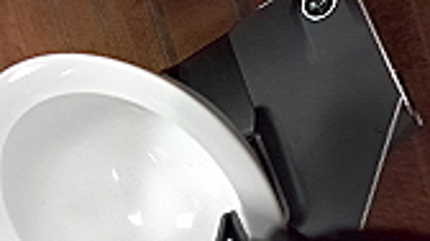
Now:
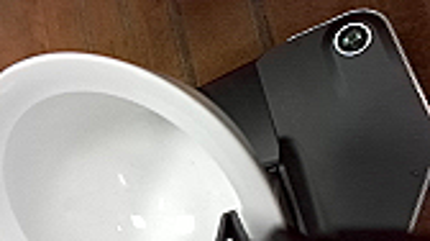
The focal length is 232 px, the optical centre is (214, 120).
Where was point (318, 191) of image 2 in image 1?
[293, 155]
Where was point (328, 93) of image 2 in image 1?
[299, 60]
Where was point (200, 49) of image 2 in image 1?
[177, 26]
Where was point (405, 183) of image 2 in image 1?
[371, 140]
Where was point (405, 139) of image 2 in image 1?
[371, 99]
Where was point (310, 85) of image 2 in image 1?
[282, 54]
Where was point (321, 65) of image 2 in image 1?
[291, 32]
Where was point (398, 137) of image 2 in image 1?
[364, 97]
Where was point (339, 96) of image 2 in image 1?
[309, 62]
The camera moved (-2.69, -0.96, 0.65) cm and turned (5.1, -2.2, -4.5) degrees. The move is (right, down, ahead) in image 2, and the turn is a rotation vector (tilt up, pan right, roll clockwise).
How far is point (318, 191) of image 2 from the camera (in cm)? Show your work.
Match in image 1: (293, 155)
Lens distortion: small
With the camera's turn undone = (293, 155) rotated by (-5.1, 2.2, 4.5) degrees = (301, 184)
Parallax in x = 301 - 318 = -17 px
Pixels from centre = 301 - 214 = 87 px
Depth = (focal length * move right - pixels from centre * move ahead) / parallax = (232 * (-2.69) - 87 * 0.65) / (-17) = (-624.08 - 56.55) / (-17) = -680.63 / (-17) = 40.0 cm
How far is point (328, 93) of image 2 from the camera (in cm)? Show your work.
Match in image 1: (299, 60)
Lens distortion: small
With the camera's turn undone = (299, 60) rotated by (-5.1, 2.2, 4.5) degrees = (311, 88)
Parallax in x = 311 - 328 = -17 px
Pixels from centre = 311 - 214 = 97 px
Depth = (focal length * move right - pixels from centre * move ahead) / parallax = (232 * (-2.69) - 97 * 0.65) / (-17) = (-624.08 - 63.05) / (-17) = -687.13 / (-17) = 40.4 cm
